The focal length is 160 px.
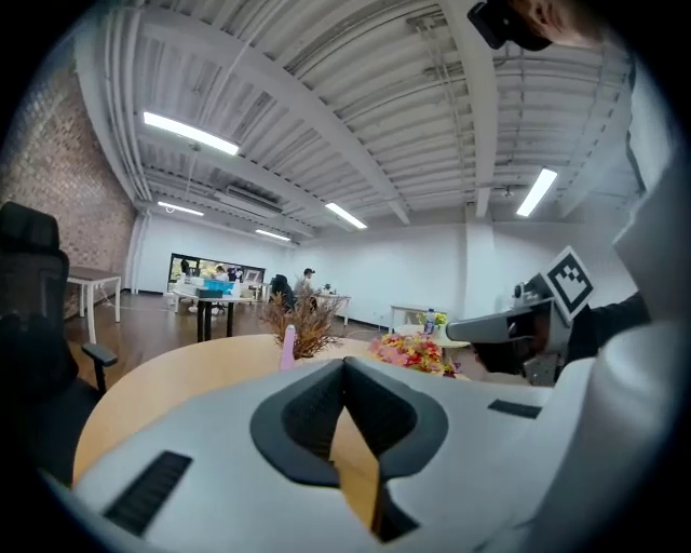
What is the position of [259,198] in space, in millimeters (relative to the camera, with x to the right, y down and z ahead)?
(-2207, -2006, 3653)

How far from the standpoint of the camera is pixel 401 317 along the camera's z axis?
3.988m

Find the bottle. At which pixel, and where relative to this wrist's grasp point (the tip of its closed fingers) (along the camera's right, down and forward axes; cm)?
(288, 349), offset (-9.5, 5.8, 11.9)

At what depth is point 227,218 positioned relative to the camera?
4.334 meters

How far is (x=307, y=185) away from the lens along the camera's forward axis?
11.056 ft

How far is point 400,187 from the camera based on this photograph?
3.195 meters

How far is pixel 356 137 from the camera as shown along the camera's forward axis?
2.015m

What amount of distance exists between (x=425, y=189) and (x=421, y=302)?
2.633m

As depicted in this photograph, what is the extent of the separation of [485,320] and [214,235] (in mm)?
6050

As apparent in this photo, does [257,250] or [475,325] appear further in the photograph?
[257,250]

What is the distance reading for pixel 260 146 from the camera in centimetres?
213.1

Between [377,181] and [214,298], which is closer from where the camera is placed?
[214,298]

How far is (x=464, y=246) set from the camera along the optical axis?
336.8 cm

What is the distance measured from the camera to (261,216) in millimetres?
4590

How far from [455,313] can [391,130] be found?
12.557 feet

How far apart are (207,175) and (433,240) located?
5566 mm

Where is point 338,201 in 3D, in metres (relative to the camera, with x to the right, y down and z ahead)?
(-0.197, -1.967, 4.036)

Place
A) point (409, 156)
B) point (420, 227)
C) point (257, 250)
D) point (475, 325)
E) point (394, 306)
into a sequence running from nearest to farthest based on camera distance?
point (475, 325)
point (409, 156)
point (394, 306)
point (420, 227)
point (257, 250)
